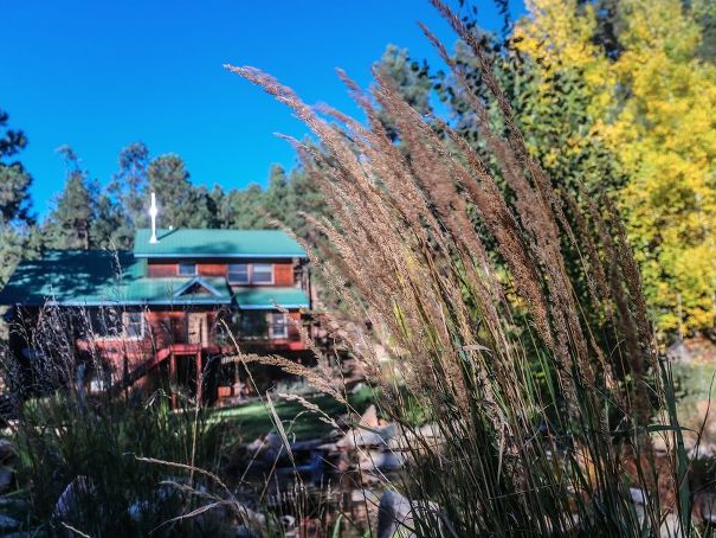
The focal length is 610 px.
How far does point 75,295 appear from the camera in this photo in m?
20.0

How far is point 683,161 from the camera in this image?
1108 centimetres

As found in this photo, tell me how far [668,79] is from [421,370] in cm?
1276

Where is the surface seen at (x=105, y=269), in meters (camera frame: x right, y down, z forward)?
(-9.27, 0.02, 22.25)

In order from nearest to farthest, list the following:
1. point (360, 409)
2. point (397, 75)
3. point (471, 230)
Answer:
point (471, 230) → point (360, 409) → point (397, 75)

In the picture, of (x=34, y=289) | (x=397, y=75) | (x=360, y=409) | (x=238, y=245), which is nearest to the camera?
(x=360, y=409)

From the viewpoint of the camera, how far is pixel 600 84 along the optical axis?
1051cm

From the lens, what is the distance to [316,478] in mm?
5688

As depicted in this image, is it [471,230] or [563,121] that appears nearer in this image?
[471,230]

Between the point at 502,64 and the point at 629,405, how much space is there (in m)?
5.13

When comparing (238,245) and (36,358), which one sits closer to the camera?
(36,358)

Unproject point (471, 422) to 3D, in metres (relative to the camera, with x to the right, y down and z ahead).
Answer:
(0.25, 0.34, 1.38)

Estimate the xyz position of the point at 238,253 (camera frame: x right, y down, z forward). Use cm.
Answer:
(-462, -62, 2350)

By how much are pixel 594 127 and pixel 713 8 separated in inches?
274

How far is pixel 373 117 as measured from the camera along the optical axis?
5.19 ft

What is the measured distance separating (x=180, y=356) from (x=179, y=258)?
257 inches

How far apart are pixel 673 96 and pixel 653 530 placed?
42.3 feet

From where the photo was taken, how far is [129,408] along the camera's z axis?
13.0ft

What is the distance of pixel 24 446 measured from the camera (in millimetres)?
4029

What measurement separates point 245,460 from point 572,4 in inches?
379

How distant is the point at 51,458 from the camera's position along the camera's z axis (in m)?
3.61

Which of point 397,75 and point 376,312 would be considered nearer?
point 376,312

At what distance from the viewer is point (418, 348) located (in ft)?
4.51
